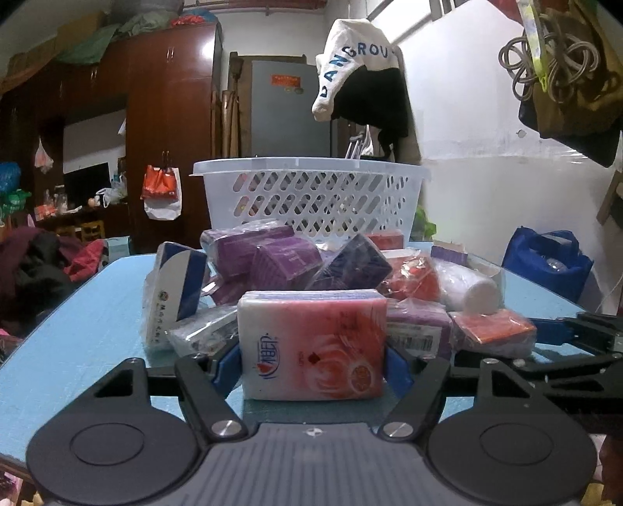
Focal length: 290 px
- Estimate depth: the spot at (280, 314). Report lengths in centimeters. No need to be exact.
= 12
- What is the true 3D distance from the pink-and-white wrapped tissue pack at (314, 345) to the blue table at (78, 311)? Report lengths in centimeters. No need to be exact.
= 26
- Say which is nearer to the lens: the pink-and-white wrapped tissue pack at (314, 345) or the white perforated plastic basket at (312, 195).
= pink-and-white wrapped tissue pack
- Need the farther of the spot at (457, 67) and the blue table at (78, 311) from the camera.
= spot at (457, 67)
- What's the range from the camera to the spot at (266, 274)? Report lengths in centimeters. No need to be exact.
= 18
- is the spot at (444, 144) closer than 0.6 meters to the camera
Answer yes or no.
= no
